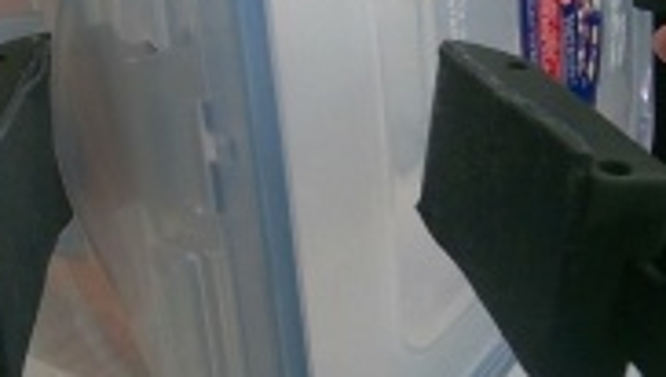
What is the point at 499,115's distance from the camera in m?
0.095

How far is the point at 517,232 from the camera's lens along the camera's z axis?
0.091 m

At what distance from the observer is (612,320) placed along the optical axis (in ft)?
0.282

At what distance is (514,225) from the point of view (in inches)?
3.61

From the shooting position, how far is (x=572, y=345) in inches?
3.40

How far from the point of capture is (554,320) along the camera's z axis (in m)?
0.085
